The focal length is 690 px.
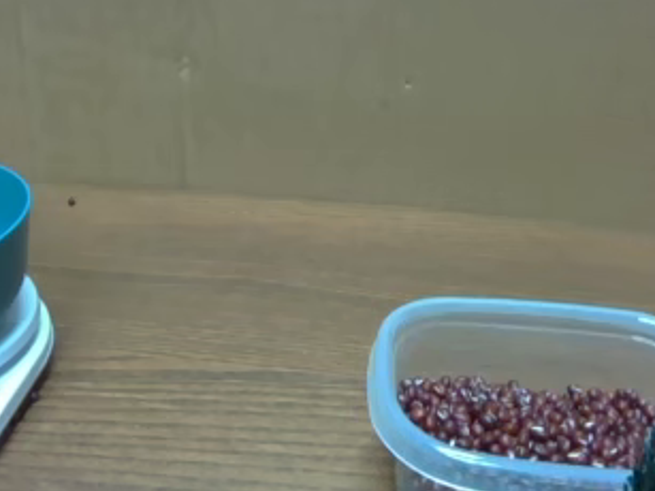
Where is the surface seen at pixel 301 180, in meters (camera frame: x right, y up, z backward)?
(-0.023, 0.059, -0.624)

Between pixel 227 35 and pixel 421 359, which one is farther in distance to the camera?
pixel 227 35

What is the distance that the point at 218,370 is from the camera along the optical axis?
1.335 ft

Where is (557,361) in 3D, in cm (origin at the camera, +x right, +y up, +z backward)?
(11.5, -5.8, -35.5)

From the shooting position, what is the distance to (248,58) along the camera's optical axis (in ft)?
1.895

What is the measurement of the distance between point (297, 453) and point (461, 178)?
33.5 centimetres

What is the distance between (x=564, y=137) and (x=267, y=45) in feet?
0.854

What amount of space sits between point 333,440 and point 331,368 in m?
0.060

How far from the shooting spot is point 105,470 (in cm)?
33.3

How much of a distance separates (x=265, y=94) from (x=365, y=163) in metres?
0.106

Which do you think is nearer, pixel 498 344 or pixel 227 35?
pixel 498 344

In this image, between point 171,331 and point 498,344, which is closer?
point 498,344

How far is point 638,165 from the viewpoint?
0.594m

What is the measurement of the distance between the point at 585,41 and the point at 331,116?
212mm

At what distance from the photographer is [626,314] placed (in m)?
0.344

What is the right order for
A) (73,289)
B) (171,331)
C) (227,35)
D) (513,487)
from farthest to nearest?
(227,35) > (73,289) > (171,331) > (513,487)

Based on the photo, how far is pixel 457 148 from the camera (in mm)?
599

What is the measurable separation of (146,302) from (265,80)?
225mm

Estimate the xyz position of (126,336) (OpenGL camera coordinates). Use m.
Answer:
(-0.126, -0.057, -0.432)

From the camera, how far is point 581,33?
0.549 m

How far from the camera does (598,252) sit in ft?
1.858

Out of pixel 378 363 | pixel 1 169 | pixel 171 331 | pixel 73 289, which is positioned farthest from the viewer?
pixel 73 289

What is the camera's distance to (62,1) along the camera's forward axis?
56.8cm
